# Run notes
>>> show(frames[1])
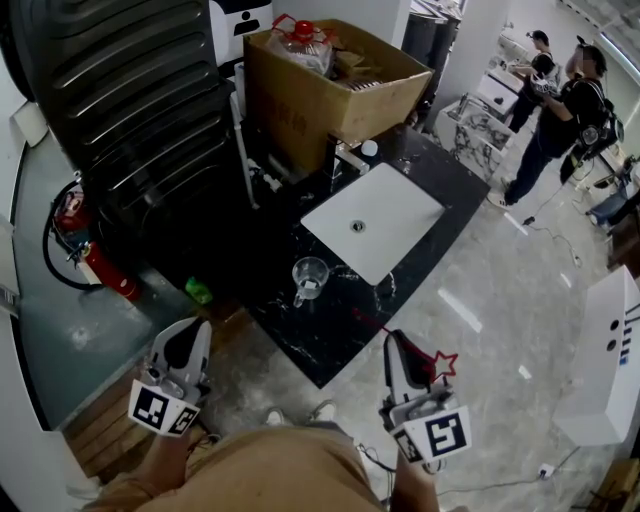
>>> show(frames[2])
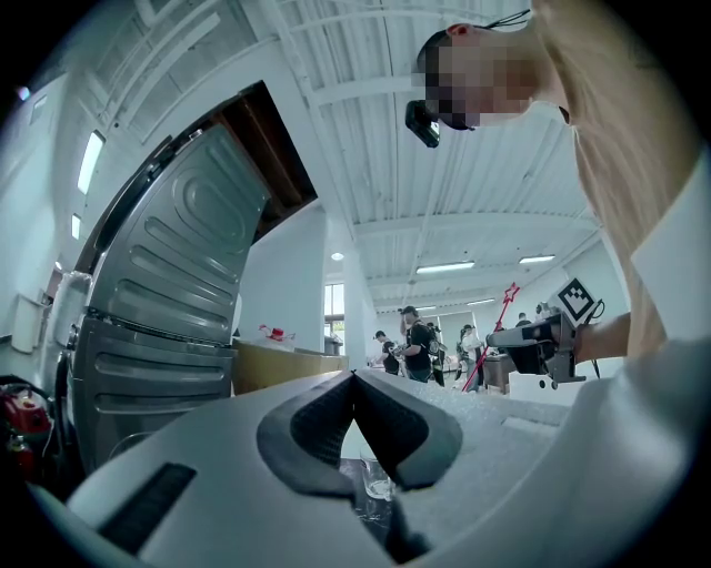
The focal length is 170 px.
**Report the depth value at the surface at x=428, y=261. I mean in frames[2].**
approximately 3.44 meters

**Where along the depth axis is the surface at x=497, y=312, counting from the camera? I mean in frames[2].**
approximately 4.11 meters

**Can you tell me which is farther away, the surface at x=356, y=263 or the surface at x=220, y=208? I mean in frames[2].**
the surface at x=356, y=263

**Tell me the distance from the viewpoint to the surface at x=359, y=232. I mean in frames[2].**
approximately 2.38 meters

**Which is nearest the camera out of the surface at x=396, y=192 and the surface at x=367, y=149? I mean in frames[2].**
the surface at x=367, y=149

